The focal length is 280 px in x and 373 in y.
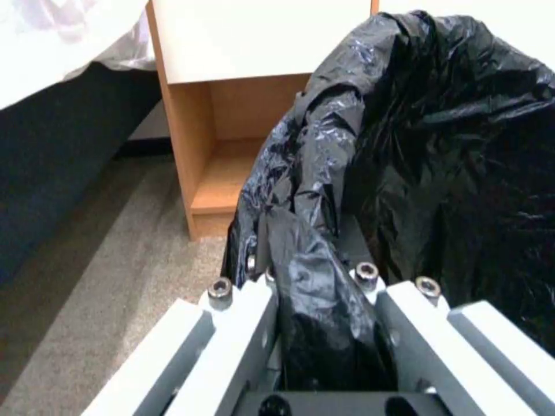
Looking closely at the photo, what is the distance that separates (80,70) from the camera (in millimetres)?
380

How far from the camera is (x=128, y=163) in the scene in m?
0.948

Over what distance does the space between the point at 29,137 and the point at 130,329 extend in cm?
28.9

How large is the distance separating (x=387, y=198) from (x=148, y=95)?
2.120 feet

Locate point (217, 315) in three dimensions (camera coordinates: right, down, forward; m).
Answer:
(-0.019, 0.027, 0.092)

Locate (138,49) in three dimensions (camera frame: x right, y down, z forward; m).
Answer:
(-0.263, -0.226, 0.533)

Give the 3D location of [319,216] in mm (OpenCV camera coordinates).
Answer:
(15, 2, 100)

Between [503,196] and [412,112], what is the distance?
0.076m

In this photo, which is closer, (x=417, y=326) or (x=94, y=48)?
(x=417, y=326)

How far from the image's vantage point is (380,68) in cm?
13.6

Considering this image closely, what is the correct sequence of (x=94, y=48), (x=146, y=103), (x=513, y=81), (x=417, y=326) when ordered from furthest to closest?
(x=146, y=103)
(x=94, y=48)
(x=513, y=81)
(x=417, y=326)

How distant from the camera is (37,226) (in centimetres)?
35.8

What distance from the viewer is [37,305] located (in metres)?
0.554

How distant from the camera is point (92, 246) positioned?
26.33 inches

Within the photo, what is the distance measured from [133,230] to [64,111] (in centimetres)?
34.6

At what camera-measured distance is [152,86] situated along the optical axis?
2.278 ft

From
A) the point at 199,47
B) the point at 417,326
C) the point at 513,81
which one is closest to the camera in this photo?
the point at 417,326

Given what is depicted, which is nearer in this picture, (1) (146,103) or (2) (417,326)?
(2) (417,326)

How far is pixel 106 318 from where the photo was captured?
1.738ft

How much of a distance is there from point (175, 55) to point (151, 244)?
339mm

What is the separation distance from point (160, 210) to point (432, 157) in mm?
706

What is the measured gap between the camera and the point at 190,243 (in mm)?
666

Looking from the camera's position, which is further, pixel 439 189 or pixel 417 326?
pixel 439 189
